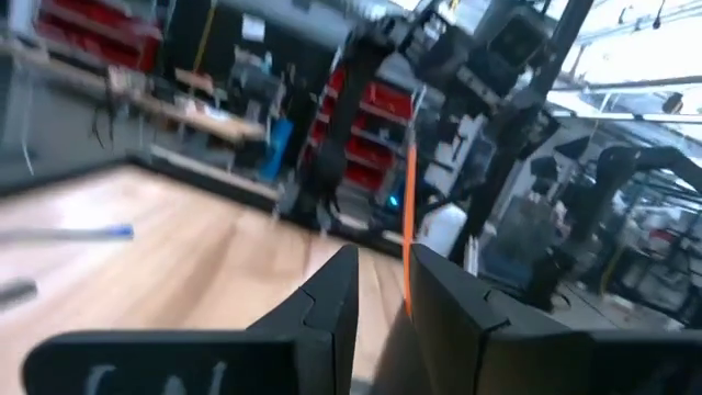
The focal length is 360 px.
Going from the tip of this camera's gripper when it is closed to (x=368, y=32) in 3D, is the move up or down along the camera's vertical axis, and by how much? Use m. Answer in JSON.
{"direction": "up", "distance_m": 0.338}

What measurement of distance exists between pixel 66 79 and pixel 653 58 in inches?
231.33

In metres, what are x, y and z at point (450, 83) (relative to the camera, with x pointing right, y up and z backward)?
(0.106, 0.129, -0.391)

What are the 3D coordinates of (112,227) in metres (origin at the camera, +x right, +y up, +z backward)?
(-0.339, -0.037, -0.494)

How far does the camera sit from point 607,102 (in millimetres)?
4692

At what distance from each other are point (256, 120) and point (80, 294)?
280.4 cm

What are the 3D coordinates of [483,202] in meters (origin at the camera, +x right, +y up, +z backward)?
(0.297, -0.003, -0.815)

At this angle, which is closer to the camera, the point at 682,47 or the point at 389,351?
the point at 389,351

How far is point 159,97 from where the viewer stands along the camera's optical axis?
7.273ft

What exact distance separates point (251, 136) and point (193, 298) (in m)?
2.18

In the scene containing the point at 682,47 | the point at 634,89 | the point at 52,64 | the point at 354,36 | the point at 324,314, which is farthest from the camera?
the point at 634,89

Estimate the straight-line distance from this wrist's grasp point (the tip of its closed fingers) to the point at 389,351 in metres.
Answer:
0.22

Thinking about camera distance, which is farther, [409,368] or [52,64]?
[52,64]

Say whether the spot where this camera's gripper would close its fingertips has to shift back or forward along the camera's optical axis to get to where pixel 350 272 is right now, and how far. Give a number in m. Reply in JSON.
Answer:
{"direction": "back", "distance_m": 0.026}

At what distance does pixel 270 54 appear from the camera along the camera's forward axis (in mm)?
4906

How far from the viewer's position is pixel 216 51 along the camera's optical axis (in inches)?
193.52

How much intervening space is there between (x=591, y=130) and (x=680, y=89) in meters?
1.00

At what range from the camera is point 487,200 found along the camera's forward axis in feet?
2.66

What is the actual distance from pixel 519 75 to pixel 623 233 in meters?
5.29

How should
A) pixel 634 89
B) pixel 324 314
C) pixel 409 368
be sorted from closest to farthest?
1. pixel 324 314
2. pixel 409 368
3. pixel 634 89

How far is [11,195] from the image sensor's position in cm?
47.3

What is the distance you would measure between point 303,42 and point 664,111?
479.8 centimetres

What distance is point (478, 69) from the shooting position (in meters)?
0.39

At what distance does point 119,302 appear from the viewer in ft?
1.20

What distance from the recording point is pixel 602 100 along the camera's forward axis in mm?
4703

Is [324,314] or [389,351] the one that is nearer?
[324,314]

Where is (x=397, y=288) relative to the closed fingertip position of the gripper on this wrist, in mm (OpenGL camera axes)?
(73, -147, -569)
